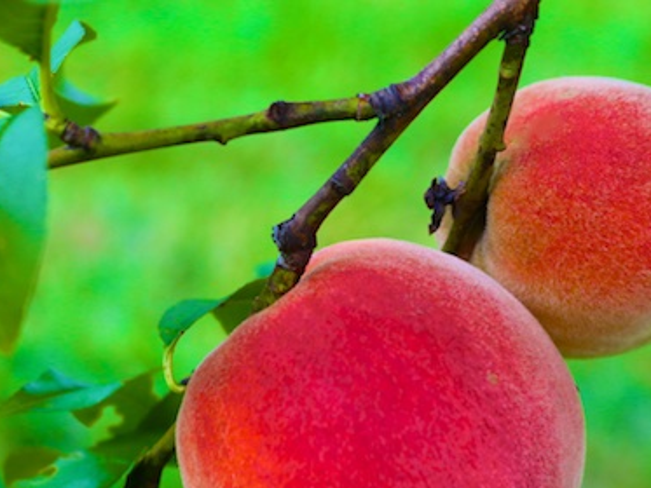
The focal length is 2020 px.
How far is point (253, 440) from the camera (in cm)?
35.7
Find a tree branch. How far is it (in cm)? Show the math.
Position in the image: (215, 128)
Edge pixels: (47, 155), (372, 107)
Size in the image = sqrt((372 - 47)**2 + (155 - 107)**2) = 329 px
Physical size ~ 5.8 cm
Depth = focal length * physical size / size in the image = 2020 * 5.8 / 329 = 35.6 cm
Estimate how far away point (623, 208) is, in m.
0.411
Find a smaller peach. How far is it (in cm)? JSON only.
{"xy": [604, 210], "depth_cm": 41.2}
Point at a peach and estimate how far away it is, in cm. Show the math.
Position in the image: (386, 448)
Edge pixels: (180, 469), (582, 424)
Size in the image = sqrt((582 - 180)**2 + (469 - 424)**2) = 405 px
Physical size ~ 7.1 cm
Depth = focal length * physical size / size in the image = 2020 * 7.1 / 405 = 35.4 cm
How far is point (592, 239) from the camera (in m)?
0.411
